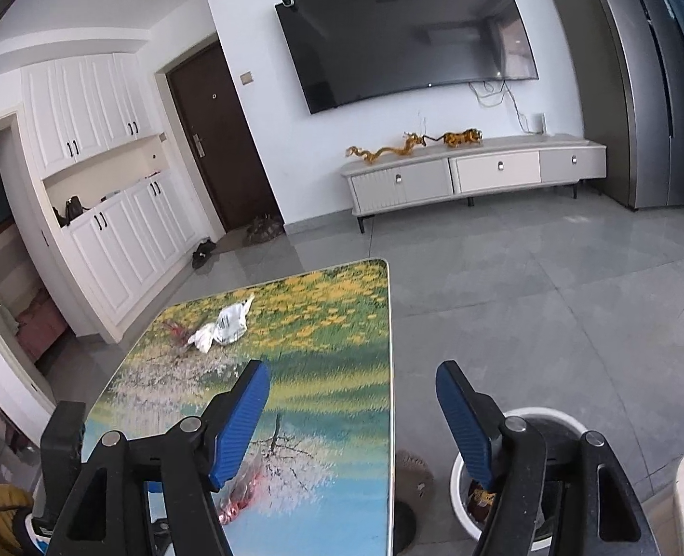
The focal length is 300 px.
Query: whats closer to the camera the surface at (480, 283) or the surface at (517, 124)
Result: surface at (480, 283)
Query: whats closer to the camera the surface at (136, 453) or the surface at (194, 211)
Result: surface at (136, 453)
Query: whats closer to the camera the surface at (151, 116) or the surface at (449, 165)
Result: surface at (449, 165)
Query: What's the z-distance of the surface at (389, 138) from the camera, in centimeters? Just the number.
Result: 179
